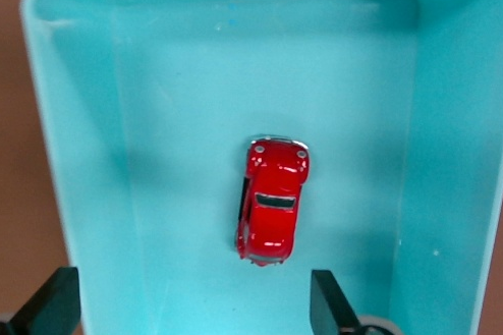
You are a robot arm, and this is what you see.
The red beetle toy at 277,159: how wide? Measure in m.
0.043 meters.
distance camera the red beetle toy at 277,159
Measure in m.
0.289 meters.
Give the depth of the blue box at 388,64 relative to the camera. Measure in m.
0.284 meters.
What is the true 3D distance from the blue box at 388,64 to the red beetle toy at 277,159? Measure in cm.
10.6 centimeters.
